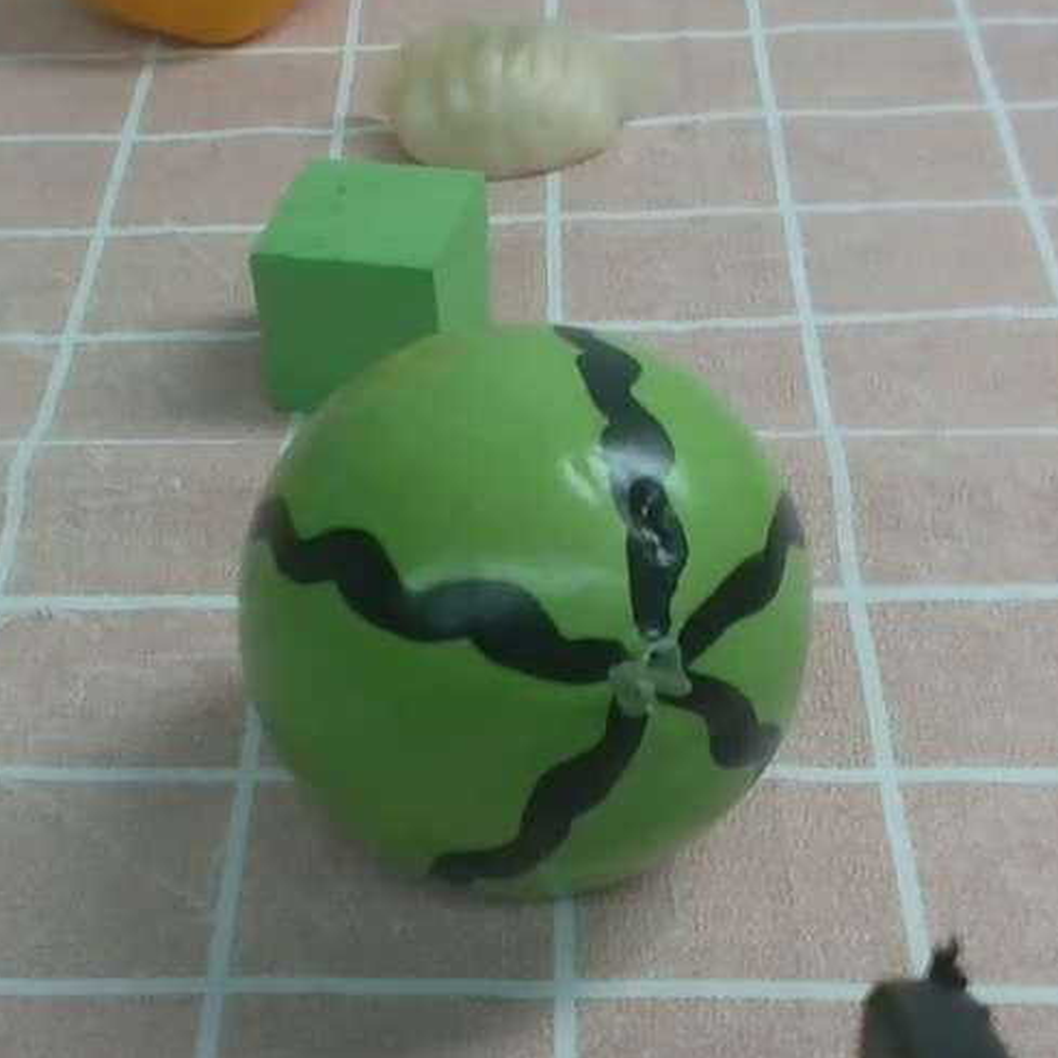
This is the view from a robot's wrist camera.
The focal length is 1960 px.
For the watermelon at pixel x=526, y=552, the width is 7.2 cm.
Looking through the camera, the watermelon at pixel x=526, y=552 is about 22.7 cm away.
